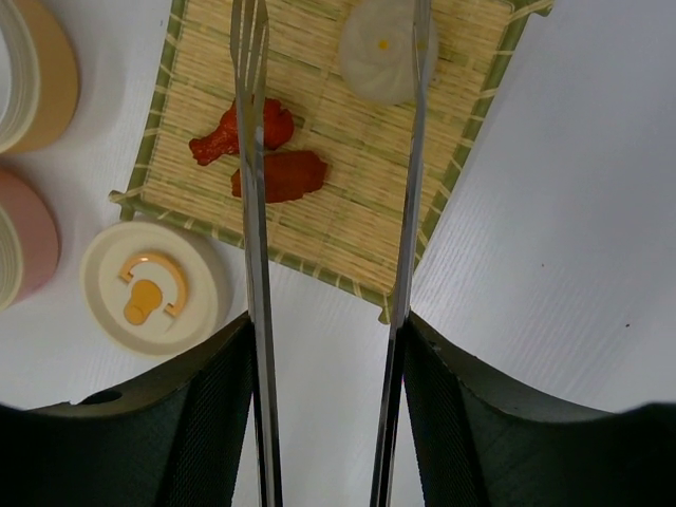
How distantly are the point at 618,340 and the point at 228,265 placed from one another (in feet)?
0.962

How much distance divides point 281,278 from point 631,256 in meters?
0.246

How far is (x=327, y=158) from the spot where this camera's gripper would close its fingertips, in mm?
159

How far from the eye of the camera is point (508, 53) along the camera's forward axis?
238 millimetres

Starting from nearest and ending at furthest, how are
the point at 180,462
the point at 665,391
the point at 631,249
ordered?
the point at 180,462 < the point at 631,249 < the point at 665,391

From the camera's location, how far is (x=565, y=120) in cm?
26.0

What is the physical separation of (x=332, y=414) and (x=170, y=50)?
29.9 cm

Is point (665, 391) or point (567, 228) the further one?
point (665, 391)

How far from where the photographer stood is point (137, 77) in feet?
0.941

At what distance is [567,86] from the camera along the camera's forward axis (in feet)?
0.834

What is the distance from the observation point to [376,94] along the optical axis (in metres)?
0.246

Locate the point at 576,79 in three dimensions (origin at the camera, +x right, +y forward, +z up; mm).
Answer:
(147, 253, 109)

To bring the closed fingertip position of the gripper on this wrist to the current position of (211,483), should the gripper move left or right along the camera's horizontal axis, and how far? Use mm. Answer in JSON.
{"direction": "left", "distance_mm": 23}

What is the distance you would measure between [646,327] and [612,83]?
17.0cm

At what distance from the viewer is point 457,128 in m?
0.263

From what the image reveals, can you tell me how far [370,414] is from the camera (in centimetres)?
34.2

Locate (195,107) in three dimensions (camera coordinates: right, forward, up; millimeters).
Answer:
(-97, 281, 102)

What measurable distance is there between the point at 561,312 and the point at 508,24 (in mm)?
194

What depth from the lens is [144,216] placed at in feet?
0.988

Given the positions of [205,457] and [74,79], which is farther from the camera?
[74,79]

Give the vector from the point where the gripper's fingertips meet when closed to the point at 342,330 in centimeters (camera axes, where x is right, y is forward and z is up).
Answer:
(0.8, 17.3, -3.7)

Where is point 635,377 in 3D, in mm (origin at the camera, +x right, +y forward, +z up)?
(221, 303, -90)

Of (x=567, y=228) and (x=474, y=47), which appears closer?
(x=474, y=47)

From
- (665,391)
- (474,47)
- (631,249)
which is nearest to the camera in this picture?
(474,47)

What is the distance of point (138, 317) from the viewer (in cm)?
32.3

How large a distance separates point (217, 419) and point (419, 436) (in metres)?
0.054

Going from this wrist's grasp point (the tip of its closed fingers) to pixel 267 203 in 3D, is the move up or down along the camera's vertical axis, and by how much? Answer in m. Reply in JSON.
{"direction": "up", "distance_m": 0.058}
